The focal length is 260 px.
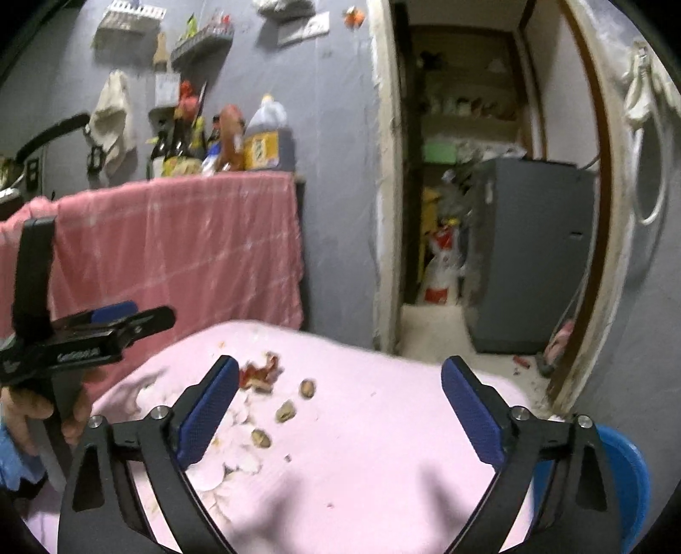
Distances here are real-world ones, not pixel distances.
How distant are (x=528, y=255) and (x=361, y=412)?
96.2cm

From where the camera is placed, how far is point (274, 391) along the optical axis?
26.5 centimetres

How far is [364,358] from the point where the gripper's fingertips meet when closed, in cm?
20.4

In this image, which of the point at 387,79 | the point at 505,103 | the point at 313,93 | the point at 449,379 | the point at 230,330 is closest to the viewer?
the point at 449,379

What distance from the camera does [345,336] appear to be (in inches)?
32.02

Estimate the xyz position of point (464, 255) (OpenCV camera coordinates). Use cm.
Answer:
(77.6, -17.2, 146.1)

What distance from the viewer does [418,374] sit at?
28.3cm

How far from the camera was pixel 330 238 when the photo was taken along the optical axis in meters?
0.718

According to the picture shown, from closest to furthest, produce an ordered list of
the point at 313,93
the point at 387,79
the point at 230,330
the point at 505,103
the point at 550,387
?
the point at 230,330
the point at 387,79
the point at 313,93
the point at 550,387
the point at 505,103

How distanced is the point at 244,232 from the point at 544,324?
3.892ft

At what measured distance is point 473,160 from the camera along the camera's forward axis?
1.399 m

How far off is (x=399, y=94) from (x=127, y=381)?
84.0cm

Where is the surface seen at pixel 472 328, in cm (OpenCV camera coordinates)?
(63.6, 21.1, 110.8)

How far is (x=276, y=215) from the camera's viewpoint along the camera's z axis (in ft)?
1.878

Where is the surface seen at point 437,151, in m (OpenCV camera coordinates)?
(0.651, -0.866, 1.461)

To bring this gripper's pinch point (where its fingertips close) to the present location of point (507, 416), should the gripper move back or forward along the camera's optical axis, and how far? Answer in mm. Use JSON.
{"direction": "back", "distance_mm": 69}

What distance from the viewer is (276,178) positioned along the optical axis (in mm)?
550

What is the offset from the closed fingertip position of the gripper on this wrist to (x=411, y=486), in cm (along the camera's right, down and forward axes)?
(5.4, 11.6, 1.8)

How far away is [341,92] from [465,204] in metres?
1.138

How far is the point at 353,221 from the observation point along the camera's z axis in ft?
2.227

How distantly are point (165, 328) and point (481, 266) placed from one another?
46.67 inches

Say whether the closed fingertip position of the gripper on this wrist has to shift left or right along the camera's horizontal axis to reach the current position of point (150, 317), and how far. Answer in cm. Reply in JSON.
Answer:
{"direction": "left", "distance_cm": 13.4}

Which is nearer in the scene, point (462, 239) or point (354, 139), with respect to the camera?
point (354, 139)

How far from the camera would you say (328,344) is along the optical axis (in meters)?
0.350

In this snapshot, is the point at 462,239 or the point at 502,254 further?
the point at 462,239

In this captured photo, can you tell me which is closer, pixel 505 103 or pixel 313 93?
pixel 313 93

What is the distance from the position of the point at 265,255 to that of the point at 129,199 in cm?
32.9
